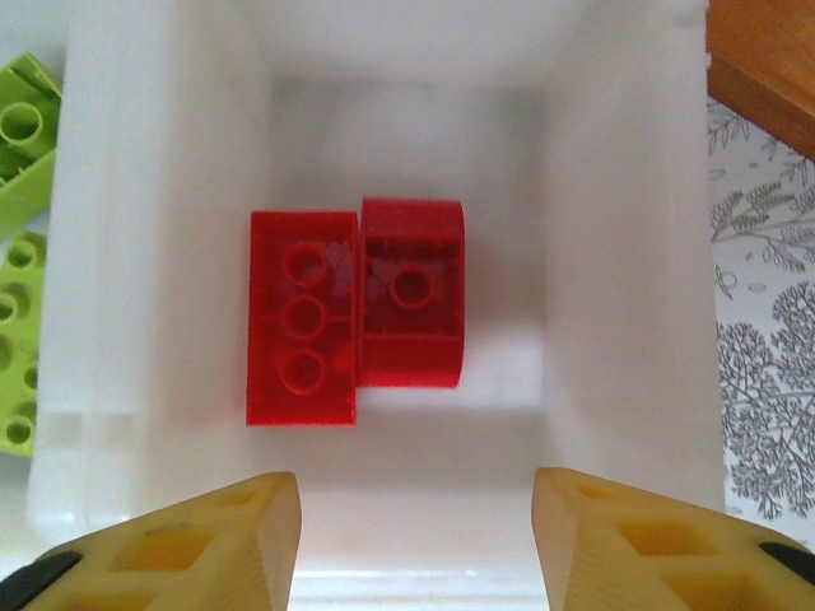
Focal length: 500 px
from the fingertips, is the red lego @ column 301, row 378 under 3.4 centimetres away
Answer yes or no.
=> No.
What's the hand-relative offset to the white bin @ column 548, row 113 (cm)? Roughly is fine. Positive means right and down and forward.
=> (+5, -6, +12)
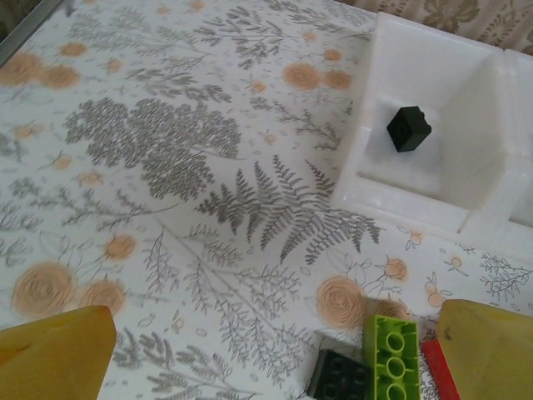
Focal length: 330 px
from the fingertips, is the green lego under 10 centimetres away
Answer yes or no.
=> No.
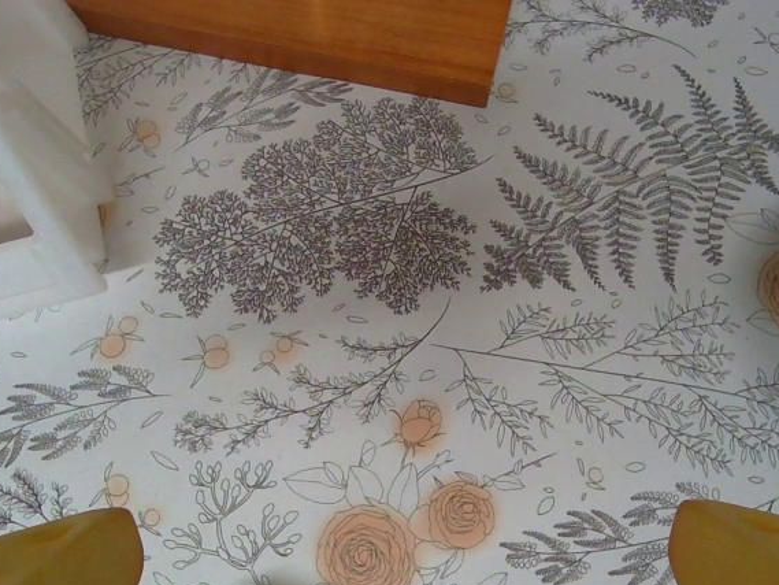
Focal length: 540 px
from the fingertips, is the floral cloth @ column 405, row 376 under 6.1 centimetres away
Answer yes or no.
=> No.
